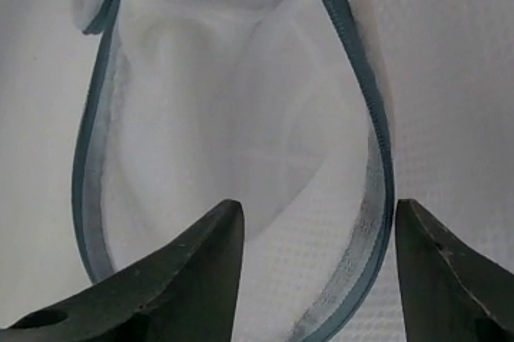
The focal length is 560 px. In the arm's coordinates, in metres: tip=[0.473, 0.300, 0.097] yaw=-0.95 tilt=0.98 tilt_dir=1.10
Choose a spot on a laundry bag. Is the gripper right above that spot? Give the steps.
Laundry bag: pixel (318, 57)
Spot straight below the gripper: (367, 197)
Error right in the image ≈ -0.038 m
Error up in the image ≈ 0.046 m
Image right, in the arm's axes = (cos(yaw), sin(yaw)) = (cos(-0.95), sin(-0.95)) = (0.582, -0.813)
Image up, in the arm's axes = (-sin(yaw), cos(yaw)) = (0.813, 0.582)
Move = error right · image right + error up · image up = -0.038 · (0.582, -0.813) + 0.046 · (0.813, 0.582) = (0.015, 0.058) m
Target = tip + move = (0.473, 0.300) + (0.015, 0.058) = (0.488, 0.358) m
Length of the move = √(0.015² + 0.058²) = 0.060 m
Lined up (within 0.02 m)? 0.060 ≥ 0.02, so no
